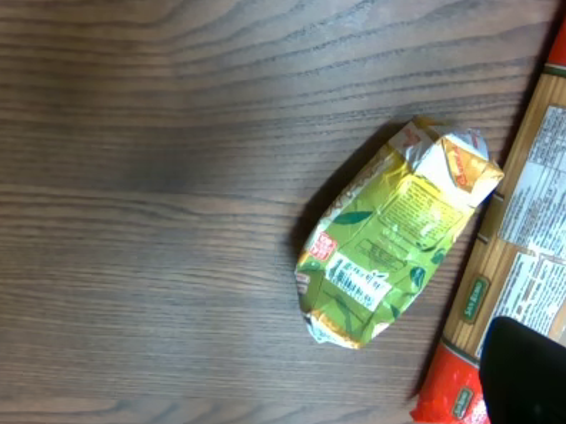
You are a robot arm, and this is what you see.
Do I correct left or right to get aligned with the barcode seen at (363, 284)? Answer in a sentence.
The barcode seen at (363, 284) is positioned to the gripper's right.
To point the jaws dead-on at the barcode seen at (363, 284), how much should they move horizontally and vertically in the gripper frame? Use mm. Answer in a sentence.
In the tool frame, pointing the fingers straight at the barcode seen at (363, 284) calls for a shift of 75 millimeters right and 97 millimeters down.
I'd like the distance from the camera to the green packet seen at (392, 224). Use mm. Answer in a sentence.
The z-distance from the camera to the green packet seen at (392, 224) is 244 millimeters.
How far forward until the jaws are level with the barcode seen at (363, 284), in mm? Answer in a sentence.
Measured along the approach axis, the fingertips are short of the barcode seen at (363, 284) by 138 millimeters.
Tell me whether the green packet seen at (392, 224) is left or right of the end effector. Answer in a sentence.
To line up with the green packet seen at (392, 224), the gripper must shift right.
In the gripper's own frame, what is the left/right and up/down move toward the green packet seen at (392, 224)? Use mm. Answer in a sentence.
The alignment correction needed for the green packet seen at (392, 224) in the gripper's frame is 85 millimeters right and 57 millimeters down.
